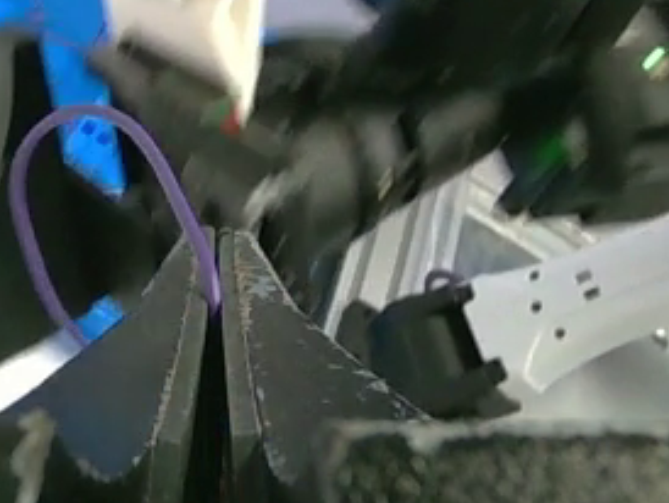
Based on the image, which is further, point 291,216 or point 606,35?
point 606,35

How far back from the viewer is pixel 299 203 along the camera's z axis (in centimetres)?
23.3

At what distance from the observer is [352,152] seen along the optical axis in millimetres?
270

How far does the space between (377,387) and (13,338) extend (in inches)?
9.27

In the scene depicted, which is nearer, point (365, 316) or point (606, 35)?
point (606, 35)

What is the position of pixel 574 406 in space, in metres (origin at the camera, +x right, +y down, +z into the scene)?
(0.185, 0.118, 0.789)

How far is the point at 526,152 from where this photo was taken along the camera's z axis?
314 mm

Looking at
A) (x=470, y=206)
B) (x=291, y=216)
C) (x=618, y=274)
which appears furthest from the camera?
(x=470, y=206)

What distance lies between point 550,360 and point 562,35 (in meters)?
0.299

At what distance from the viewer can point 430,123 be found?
0.926ft

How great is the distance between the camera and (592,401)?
80.2 centimetres

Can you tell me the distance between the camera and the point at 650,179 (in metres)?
0.305

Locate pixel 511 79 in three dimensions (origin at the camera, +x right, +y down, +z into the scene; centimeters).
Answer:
(4.9, -4.8, 27.1)

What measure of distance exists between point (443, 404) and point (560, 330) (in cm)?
7.4

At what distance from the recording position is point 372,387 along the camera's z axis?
8.8 cm

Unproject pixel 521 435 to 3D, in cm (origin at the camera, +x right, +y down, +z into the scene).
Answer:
(0.6, 0.6, 3.5)

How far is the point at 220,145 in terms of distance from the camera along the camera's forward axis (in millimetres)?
222

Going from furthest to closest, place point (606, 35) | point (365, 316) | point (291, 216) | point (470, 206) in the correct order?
point (470, 206) > point (365, 316) > point (606, 35) > point (291, 216)

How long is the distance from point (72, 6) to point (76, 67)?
0.150ft

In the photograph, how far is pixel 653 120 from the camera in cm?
29.6

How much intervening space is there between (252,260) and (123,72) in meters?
0.139
